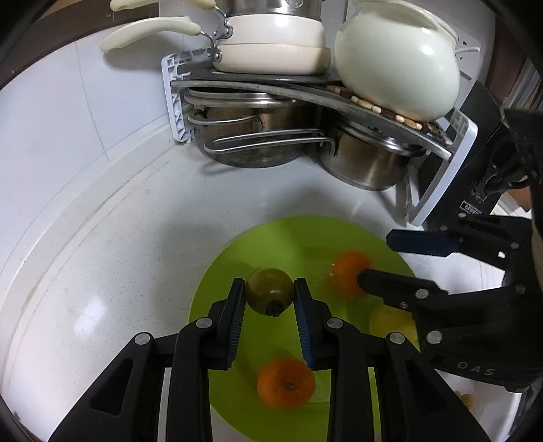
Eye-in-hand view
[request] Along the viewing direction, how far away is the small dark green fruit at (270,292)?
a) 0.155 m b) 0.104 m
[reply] b
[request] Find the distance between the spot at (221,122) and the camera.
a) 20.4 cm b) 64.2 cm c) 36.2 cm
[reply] a
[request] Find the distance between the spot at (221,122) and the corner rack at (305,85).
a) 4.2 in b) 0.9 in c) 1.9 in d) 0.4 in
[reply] a
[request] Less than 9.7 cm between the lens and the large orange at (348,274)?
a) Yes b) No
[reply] b
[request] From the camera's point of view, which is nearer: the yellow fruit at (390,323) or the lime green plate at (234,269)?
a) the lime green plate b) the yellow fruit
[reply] b
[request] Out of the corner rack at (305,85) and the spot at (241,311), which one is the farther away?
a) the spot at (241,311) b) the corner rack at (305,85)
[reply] b
